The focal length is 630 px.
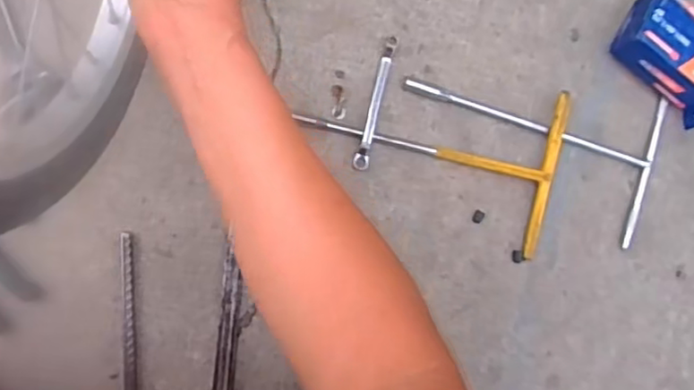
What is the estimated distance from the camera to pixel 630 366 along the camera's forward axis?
69.3 centimetres

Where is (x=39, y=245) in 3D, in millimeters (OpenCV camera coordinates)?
(-283, 47, 576)

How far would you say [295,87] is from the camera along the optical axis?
24.61 inches

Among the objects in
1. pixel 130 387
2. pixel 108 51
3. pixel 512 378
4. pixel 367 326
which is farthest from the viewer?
pixel 512 378

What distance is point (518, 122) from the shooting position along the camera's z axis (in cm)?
65.9

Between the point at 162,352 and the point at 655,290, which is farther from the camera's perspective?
the point at 655,290

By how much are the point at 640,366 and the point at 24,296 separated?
0.64 metres

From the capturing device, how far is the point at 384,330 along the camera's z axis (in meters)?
0.33

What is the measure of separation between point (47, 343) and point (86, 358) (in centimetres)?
3.8

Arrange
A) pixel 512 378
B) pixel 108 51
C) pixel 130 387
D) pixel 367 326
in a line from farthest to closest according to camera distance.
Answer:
pixel 512 378 > pixel 130 387 > pixel 108 51 > pixel 367 326

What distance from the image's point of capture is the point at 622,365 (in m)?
0.69

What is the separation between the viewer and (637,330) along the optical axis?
2.280ft

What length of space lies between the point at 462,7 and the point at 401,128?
0.14 metres

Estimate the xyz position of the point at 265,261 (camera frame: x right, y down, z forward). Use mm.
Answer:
(-45, 37, 345)

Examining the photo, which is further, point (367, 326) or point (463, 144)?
point (463, 144)

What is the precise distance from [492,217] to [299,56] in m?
0.26

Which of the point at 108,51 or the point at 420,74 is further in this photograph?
the point at 420,74

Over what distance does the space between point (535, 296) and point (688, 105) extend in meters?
0.26

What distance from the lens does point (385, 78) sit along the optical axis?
63.4 cm

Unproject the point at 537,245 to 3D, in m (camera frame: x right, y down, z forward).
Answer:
(0.203, 0.054, 0.665)

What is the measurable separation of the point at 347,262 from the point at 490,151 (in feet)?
1.22

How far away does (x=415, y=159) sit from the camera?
0.64 metres

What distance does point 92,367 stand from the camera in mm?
592
